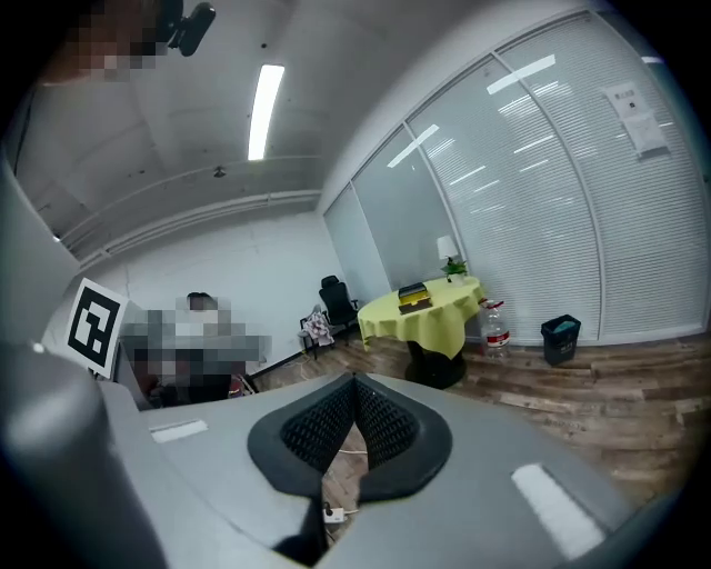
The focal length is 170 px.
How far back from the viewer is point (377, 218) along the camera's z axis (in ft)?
6.815

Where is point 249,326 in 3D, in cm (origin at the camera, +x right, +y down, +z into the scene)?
(-174.8, 65.5, 245.3)

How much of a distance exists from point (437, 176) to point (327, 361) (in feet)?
8.493

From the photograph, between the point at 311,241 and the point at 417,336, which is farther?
the point at 311,241

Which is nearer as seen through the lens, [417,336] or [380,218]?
[417,336]

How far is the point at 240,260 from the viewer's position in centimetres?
249.9

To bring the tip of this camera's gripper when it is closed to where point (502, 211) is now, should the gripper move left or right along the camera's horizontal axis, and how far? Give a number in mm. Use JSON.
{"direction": "right", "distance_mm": 1136}

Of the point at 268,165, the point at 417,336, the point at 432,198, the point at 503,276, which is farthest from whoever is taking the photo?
the point at 268,165

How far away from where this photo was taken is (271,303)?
2.671 metres

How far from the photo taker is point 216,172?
1.501 metres

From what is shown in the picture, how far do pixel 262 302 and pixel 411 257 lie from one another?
7.875 ft

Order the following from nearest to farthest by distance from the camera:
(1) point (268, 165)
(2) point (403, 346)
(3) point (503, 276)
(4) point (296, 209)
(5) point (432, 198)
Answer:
(3) point (503, 276), (5) point (432, 198), (2) point (403, 346), (1) point (268, 165), (4) point (296, 209)

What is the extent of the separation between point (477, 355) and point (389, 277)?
1.389 m

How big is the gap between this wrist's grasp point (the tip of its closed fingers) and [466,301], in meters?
0.971

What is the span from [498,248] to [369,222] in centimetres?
157.0

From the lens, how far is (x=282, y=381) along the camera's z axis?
2020mm

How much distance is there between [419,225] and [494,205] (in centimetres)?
75.5

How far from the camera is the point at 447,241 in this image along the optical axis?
121.6 centimetres

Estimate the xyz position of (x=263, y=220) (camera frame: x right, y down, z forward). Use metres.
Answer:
(-1.689, -1.205, 2.744)

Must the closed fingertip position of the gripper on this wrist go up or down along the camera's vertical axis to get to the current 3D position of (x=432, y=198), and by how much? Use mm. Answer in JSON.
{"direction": "up", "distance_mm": 894}

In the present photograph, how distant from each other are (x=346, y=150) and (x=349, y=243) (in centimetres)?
143.6

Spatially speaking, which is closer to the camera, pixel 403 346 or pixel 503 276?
pixel 503 276

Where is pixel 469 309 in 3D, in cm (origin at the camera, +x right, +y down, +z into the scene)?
(64.8, 13.3, 85.1)

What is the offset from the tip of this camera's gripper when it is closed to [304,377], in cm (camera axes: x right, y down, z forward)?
(-66.2, 114.1, 189.2)

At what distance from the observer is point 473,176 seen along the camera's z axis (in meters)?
1.056

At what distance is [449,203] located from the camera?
1314mm

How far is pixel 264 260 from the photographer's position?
105.99 inches
